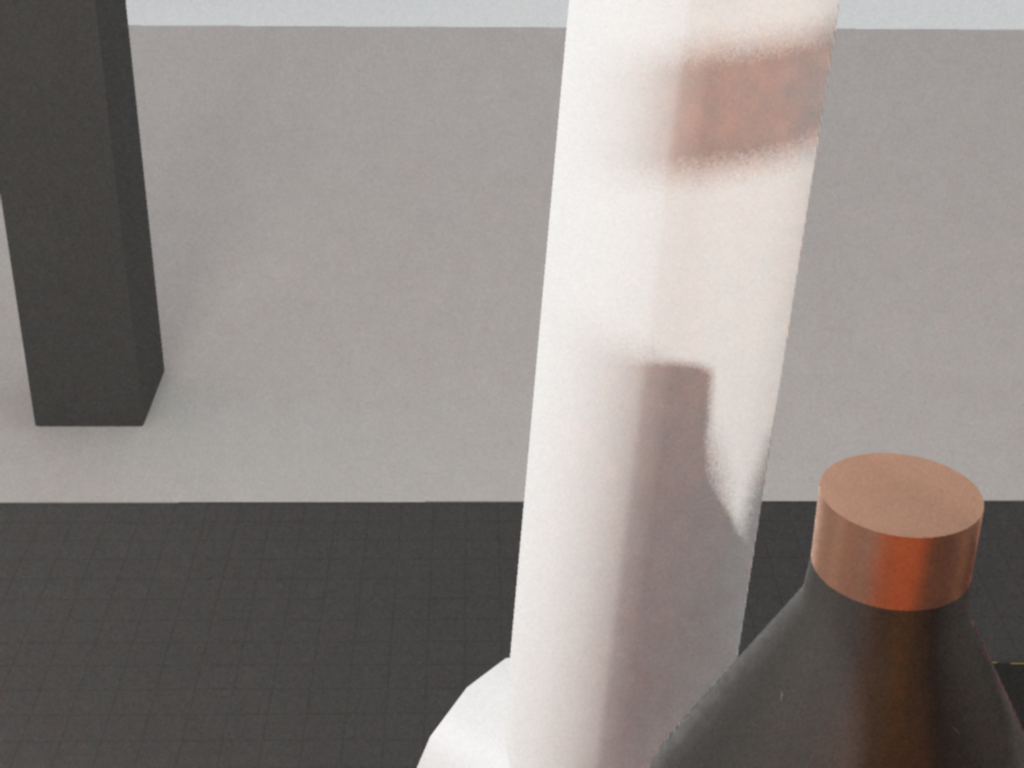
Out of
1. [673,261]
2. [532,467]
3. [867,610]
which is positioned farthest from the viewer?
[532,467]

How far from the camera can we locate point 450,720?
50.0 centimetres

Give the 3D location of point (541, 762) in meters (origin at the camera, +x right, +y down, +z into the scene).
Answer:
(0.009, 0.113, 0.465)

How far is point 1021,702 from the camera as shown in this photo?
709 millimetres

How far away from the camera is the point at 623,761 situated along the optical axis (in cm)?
45.4

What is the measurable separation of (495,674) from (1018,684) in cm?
32.0

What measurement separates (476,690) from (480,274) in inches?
101.84

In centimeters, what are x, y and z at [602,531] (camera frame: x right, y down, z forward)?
(2.5, 4.0, 42.8)

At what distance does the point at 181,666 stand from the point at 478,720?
283mm

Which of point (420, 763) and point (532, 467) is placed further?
point (420, 763)

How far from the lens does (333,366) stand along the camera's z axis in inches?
106.87

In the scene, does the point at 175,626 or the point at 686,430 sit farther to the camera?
the point at 175,626

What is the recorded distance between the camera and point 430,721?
27.77 inches

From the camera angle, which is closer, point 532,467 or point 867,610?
point 867,610

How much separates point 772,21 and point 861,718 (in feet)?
0.559

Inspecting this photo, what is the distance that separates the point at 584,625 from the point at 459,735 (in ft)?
0.259

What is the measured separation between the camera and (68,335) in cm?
243.8

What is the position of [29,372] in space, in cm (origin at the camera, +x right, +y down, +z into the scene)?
(-76.3, -1.8, 246.7)

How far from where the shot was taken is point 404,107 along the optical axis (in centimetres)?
400.7

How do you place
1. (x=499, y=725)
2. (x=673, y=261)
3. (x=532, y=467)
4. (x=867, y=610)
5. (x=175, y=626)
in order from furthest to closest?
1. (x=175, y=626)
2. (x=499, y=725)
3. (x=532, y=467)
4. (x=673, y=261)
5. (x=867, y=610)

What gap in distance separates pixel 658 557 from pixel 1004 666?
1.212 ft

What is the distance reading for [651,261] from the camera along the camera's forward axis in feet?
1.296

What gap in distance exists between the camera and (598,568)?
1.417ft
